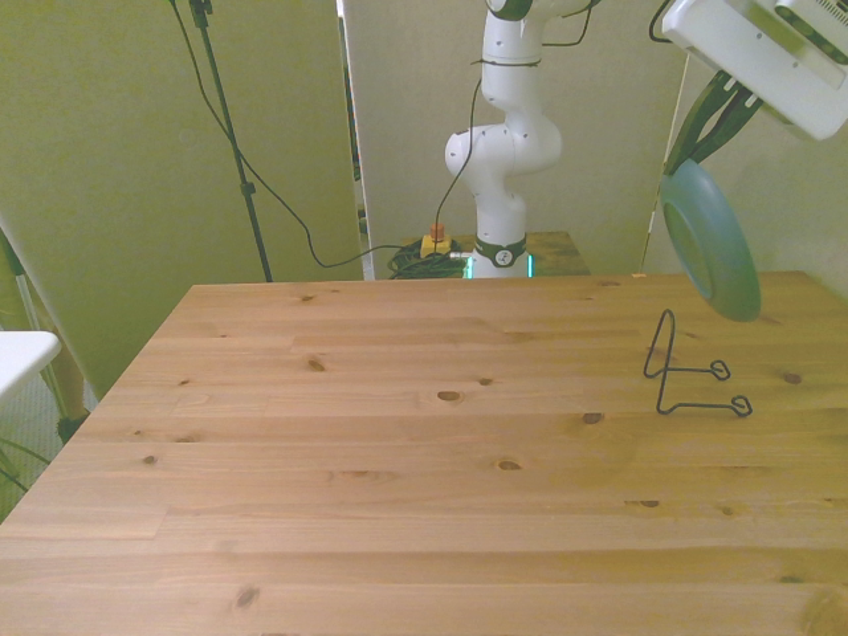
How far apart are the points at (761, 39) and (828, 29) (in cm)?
5.5
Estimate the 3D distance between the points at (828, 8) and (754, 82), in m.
0.075
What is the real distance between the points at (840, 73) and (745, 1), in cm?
11.3
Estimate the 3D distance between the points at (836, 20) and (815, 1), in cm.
3.5
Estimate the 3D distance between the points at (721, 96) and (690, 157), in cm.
5.9
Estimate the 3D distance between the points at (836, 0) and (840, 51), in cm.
4.6
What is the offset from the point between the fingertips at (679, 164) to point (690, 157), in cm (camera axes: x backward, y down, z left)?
0.7, -0.6, -0.9
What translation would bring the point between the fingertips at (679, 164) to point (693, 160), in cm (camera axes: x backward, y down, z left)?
1.3, 0.0, -0.8
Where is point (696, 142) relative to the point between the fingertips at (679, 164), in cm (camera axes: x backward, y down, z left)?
1.9, -1.7, -0.8
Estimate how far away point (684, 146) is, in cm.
51.6
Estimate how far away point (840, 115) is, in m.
0.488
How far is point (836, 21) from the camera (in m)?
0.468
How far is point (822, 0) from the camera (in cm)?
44.8
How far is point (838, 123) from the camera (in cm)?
49.0
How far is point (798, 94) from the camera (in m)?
0.485
